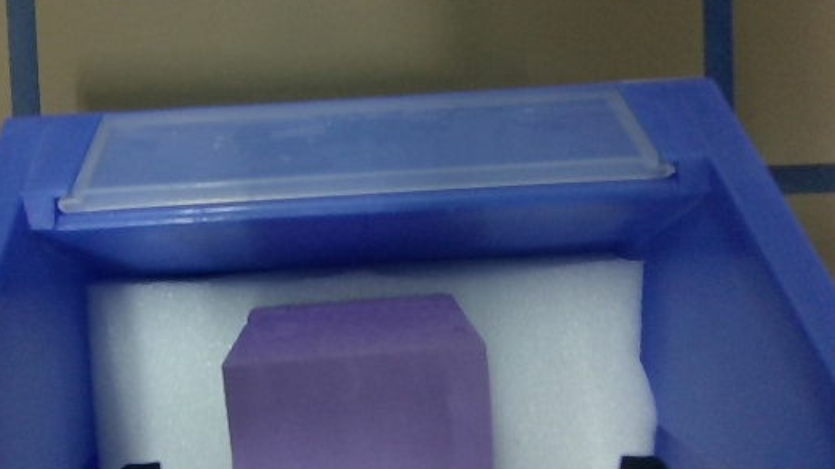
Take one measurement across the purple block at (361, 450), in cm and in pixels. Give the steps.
Actual span: about 6.0 cm
Opposite edges: (232, 457), (492, 443)
Span in pixels = sqrt((492 - 232)^2 + (457 - 443)^2) = 260 px
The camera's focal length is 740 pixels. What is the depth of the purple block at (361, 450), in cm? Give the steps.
Depth = focal length * actual span / span in pixels = 740 * 6.0 / 260 = 17.1 cm
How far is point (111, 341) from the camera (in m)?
0.227
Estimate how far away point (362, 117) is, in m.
0.206
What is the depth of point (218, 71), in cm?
25.6
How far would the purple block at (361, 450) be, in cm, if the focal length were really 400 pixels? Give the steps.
Depth = focal length * actual span / span in pixels = 400 * 6.0 / 260 = 9.2 cm
